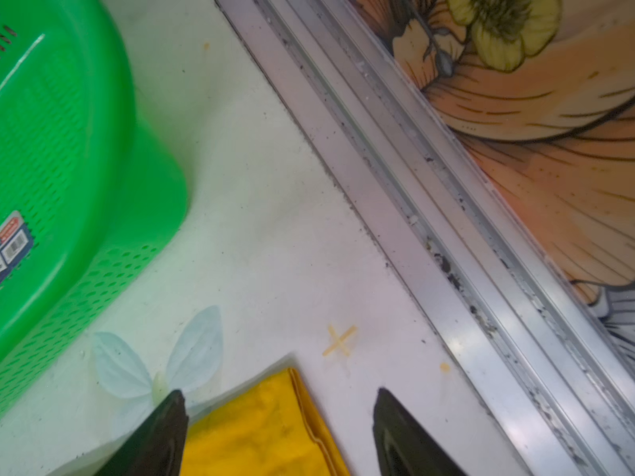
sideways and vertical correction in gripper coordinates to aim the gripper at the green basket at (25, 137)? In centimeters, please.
19.7 left, 6.8 up
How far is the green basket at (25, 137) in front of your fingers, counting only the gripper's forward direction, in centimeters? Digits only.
16.6
